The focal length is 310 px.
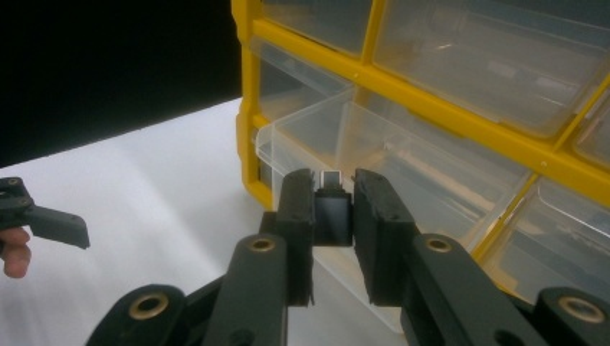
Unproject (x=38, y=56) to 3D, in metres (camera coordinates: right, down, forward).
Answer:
(-0.331, -0.144, 0.386)

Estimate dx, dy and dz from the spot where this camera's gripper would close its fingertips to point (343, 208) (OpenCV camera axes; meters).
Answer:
(0.003, 0.004, -0.020)

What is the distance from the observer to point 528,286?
19.4 cm

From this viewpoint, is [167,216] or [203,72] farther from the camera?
[203,72]

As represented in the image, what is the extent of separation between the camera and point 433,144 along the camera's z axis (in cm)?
20.2

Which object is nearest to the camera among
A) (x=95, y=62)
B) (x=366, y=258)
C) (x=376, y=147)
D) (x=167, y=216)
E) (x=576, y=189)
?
(x=366, y=258)

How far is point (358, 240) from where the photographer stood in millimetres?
88

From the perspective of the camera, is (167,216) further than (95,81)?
No

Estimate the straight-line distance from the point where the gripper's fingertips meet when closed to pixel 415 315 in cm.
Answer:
5.3

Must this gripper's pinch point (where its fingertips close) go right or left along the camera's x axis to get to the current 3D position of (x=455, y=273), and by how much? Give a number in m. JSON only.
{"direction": "right", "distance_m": 0.020}

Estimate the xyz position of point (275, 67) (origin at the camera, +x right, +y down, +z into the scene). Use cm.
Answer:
(-2.7, -9.8, 28.9)

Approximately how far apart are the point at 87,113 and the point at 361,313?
459 mm

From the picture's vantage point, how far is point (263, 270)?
0.060 m

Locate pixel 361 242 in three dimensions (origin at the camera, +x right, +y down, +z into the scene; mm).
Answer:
(16, 19, 85)

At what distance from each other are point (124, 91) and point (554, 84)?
1.682 ft

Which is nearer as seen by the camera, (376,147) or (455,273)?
(455,273)

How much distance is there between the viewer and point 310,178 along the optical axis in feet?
0.316

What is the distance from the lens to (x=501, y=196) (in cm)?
18.1

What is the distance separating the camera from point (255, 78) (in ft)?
1.020

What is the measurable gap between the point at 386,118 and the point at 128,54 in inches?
16.02

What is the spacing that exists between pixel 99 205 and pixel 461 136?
1.287 ft

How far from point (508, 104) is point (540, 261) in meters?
0.096

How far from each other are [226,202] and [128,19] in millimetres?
288

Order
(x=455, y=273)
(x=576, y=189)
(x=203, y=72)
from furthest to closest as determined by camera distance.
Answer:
(x=203, y=72) → (x=576, y=189) → (x=455, y=273)

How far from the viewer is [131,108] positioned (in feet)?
1.606

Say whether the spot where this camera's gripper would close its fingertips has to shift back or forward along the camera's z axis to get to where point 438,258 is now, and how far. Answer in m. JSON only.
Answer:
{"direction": "back", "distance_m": 0.048}

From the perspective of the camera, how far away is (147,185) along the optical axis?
0.406m
